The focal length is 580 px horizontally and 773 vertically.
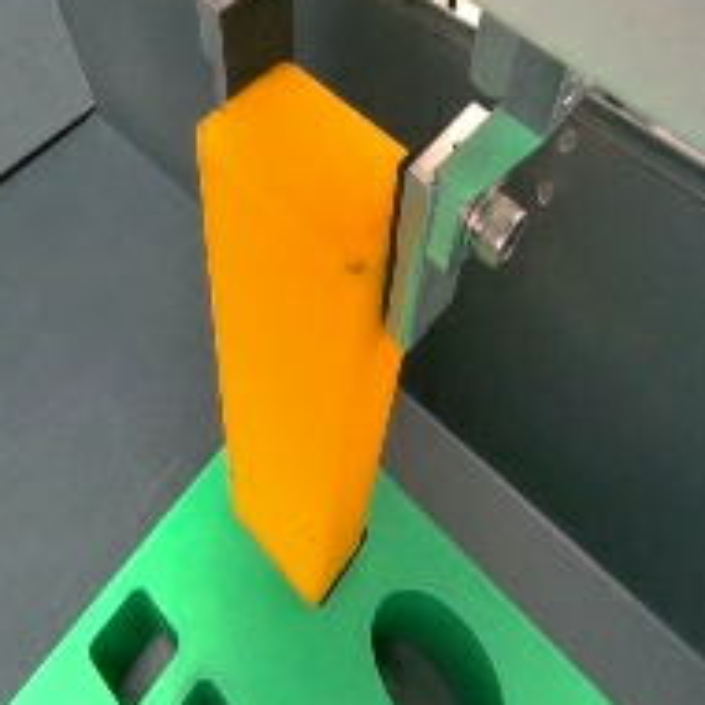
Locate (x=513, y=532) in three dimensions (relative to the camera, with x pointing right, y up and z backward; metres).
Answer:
(0.084, -0.070, -0.311)

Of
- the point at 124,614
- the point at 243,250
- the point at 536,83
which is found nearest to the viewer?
the point at 536,83

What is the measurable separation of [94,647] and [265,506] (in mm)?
80

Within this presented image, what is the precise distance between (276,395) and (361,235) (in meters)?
0.061

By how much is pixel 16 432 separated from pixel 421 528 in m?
0.224

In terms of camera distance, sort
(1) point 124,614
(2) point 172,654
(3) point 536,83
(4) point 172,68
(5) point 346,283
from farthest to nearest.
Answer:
(4) point 172,68 → (2) point 172,654 → (1) point 124,614 → (5) point 346,283 → (3) point 536,83

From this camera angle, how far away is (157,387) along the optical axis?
328 mm

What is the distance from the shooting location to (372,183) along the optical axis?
0.438 ft

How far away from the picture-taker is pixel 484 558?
0.993 feet

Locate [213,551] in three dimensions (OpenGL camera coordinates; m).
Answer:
(-0.058, -0.062, -0.240)

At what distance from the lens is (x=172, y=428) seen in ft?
1.042

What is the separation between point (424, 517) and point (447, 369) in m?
0.084

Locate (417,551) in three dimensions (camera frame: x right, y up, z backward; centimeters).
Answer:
(2.7, -6.3, -24.9)

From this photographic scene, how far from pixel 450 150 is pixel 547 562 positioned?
9.08 inches

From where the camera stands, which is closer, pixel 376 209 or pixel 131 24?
pixel 376 209

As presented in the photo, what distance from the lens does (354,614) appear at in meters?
0.235

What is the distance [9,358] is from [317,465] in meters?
0.244

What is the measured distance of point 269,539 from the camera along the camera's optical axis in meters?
0.235

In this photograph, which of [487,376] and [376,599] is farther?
[487,376]

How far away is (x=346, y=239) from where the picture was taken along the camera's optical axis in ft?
0.416

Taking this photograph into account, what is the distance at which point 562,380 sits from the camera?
28.7cm

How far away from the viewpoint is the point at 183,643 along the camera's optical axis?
22.3cm

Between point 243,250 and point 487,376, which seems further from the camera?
point 487,376
